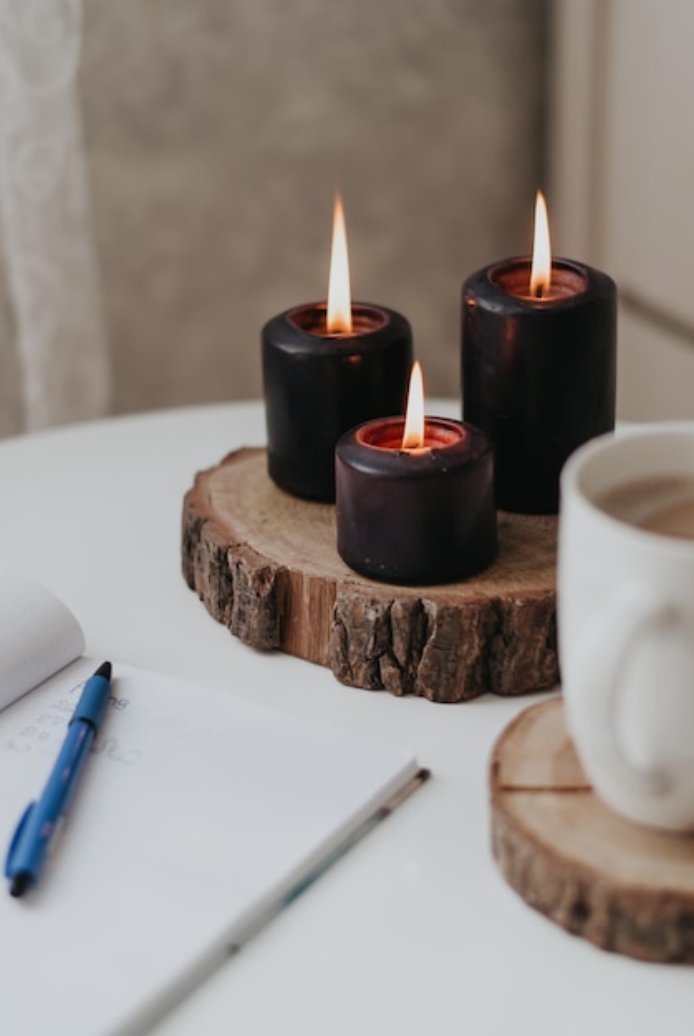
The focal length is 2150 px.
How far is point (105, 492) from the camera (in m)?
0.913
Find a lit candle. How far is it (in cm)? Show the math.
Pixel: (539, 366)
Edge pixels: (529, 512), (539, 194)
Size in the image = √((539 − 529)² + (512 − 194)²) = 318 px
Actual size ≈ 11.6 cm
Depth = focal length × actual size / size in the image = 2150 × 11.6 / 318 = 78.4 cm
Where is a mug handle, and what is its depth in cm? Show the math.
Pixel: (608, 684)
Edge pixels: (616, 780), (618, 594)
Size in the image = √((618 − 616)² + (780 − 594)²) = 186 px
Actual size ≈ 5.2 cm
Depth = focal length × actual size / size in the image = 2150 × 5.2 / 186 = 60.1 cm
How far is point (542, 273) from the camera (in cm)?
79.3
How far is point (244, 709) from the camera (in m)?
0.723
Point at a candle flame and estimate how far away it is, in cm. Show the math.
Pixel: (338, 277)
Edge pixels: (338, 192), (338, 333)
Size in the image = 333 − 192 = 141 px
Actual size ≈ 5.4 cm
Depth = focal length × actual size / size in the image = 2150 × 5.4 / 141 = 82.3 cm
